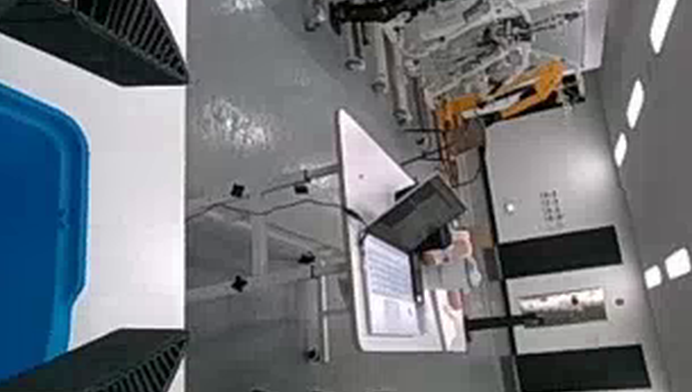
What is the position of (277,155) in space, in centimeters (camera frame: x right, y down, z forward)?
(-32.9, -19.7, 240.4)

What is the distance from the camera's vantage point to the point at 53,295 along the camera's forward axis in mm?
308

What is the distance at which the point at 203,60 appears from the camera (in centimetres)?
200.6

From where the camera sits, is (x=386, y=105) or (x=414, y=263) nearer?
(x=414, y=263)

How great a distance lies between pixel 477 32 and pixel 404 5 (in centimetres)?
196.8

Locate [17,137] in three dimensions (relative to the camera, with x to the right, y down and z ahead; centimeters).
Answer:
(-21.2, -3.8, 32.2)

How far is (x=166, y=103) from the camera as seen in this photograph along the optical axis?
0.547 m

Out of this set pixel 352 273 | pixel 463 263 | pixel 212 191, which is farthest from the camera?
pixel 212 191

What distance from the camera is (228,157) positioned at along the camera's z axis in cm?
203.9

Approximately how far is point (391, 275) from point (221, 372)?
0.779 m

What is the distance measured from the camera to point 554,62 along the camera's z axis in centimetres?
575.6

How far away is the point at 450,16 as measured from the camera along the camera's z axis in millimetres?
4944

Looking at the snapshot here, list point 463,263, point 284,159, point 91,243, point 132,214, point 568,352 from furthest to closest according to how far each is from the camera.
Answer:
point 568,352
point 284,159
point 463,263
point 132,214
point 91,243

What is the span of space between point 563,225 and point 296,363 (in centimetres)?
618.5

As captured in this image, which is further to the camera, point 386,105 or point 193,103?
point 386,105

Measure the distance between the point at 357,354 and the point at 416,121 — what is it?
9.668 ft

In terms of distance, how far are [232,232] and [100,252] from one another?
1499mm

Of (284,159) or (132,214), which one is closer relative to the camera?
(132,214)

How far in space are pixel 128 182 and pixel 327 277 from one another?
6.951ft

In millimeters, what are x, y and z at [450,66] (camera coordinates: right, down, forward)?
(1128, -1397, 5310)

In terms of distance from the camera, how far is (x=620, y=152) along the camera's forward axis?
6958mm

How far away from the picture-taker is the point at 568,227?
7.205 metres

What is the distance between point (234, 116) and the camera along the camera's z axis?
2.130 metres
